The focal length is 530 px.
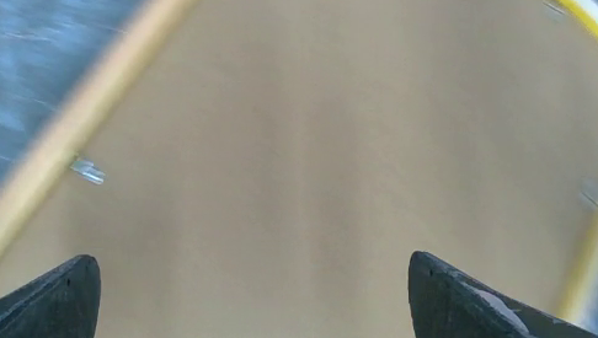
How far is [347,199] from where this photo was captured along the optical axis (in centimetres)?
32.1

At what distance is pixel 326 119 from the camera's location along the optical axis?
0.325 metres

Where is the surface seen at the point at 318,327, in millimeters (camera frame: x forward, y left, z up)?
(299, -10, -90)

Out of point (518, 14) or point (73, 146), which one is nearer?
point (73, 146)

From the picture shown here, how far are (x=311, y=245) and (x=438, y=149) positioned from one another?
0.111 metres

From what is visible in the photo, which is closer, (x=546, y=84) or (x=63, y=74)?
(x=63, y=74)

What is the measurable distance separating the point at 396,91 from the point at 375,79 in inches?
0.65

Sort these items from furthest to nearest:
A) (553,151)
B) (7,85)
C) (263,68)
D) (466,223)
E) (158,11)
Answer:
1. (553,151)
2. (466,223)
3. (263,68)
4. (158,11)
5. (7,85)

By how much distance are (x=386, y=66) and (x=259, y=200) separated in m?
0.125

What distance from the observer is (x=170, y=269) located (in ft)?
0.895

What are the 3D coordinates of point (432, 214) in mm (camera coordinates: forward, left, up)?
(344, -84, -29)

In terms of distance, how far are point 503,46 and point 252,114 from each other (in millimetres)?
198

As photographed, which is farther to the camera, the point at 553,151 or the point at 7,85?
the point at 553,151

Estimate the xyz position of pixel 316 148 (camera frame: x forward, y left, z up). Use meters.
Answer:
(0.318, -0.010, 0.012)

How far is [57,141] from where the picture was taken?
260 millimetres

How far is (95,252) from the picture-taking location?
0.261m

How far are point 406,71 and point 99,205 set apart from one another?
0.210m

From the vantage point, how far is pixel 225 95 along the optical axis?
0.301 metres

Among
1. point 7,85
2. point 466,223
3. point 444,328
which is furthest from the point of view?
point 466,223

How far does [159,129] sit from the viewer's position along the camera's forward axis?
0.283 metres

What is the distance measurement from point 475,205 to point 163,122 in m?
0.209

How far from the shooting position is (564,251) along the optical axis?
1.252ft

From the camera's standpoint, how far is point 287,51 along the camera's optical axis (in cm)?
32.1
